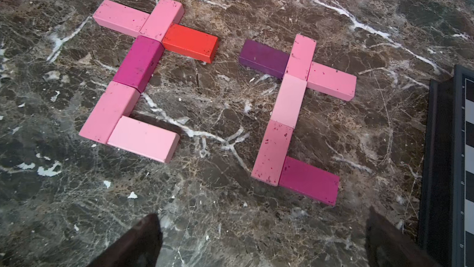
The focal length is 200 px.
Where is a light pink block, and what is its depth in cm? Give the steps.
Pixel: (138, 137)
Endpoints: (114, 129), (174, 149)
Size in pixels = √((174 - 114)² + (149 - 129)²) = 63 px
True size ≈ 6.4 cm
Distance = focal length × true size / size in pixels = 200 × 6.4 / 63 = 20.3 cm
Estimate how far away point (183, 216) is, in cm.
20.0
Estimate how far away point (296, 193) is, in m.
0.219
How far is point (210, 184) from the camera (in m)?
0.213
